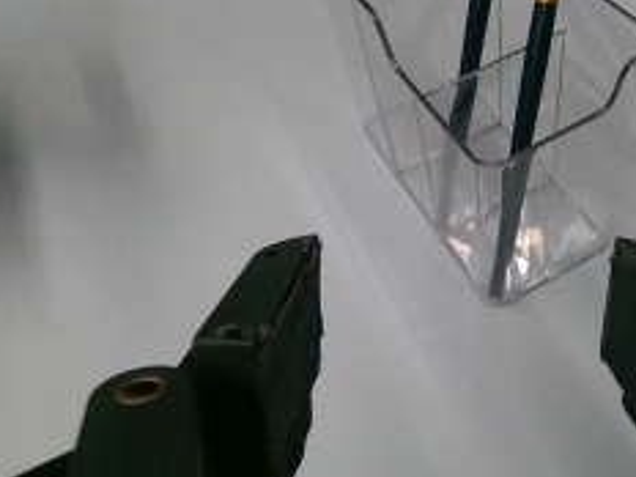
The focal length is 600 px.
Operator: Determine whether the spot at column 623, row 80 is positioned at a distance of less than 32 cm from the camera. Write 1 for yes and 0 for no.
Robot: 1
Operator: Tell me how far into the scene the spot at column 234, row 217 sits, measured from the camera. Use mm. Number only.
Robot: 297
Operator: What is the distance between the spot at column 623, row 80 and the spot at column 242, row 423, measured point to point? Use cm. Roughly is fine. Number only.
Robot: 14
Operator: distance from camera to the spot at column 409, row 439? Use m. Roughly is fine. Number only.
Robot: 0.21
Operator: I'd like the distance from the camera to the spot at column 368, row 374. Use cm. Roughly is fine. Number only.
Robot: 23
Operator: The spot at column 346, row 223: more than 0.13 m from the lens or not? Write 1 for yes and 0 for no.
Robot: 1
